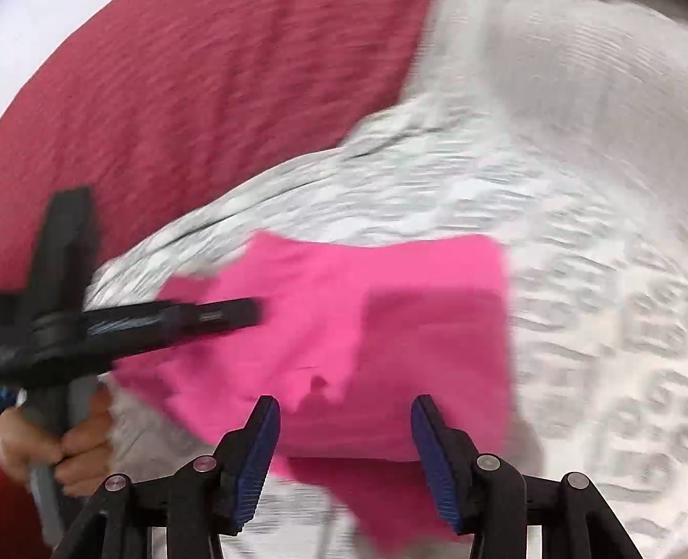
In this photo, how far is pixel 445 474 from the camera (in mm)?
71

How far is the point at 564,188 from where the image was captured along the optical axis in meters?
0.29

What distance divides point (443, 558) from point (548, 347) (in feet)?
0.47

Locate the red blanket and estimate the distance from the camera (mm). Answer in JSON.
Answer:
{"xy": [200, 72], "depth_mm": 374}

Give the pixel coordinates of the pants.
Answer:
(395, 309)

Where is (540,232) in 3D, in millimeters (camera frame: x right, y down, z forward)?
(183, -49, 256)

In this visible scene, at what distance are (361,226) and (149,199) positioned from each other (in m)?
0.39

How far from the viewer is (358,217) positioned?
369mm

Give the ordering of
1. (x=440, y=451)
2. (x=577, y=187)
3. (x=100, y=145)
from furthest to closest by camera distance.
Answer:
1. (x=100, y=145)
2. (x=577, y=187)
3. (x=440, y=451)

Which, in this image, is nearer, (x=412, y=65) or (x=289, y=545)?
(x=289, y=545)

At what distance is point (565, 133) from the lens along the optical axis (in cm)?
28.2

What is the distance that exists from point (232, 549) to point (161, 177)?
0.53m

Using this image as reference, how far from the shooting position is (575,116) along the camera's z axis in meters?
0.26

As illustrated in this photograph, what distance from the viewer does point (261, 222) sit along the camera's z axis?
1.420 feet

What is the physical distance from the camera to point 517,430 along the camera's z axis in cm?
14.4

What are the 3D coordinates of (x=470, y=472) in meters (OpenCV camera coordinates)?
(0.034, 0.050, 0.068)

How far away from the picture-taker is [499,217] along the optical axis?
0.29 meters

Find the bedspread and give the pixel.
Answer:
(627, 345)

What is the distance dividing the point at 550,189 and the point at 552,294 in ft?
0.55

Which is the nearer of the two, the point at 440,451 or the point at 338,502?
the point at 440,451
